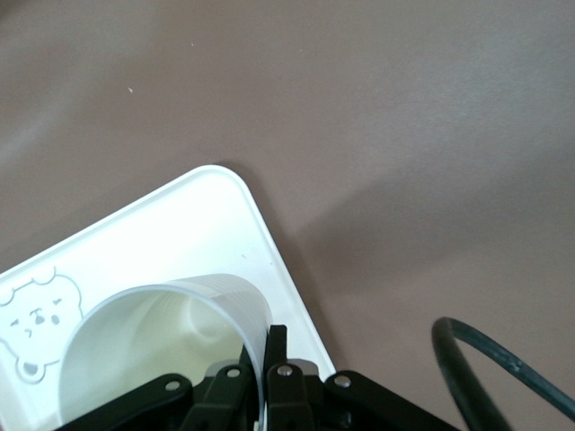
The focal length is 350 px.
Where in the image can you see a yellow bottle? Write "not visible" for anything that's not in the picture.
not visible
What's the distance from my viewpoint to the surface at (306, 398)?
10.1 cm.
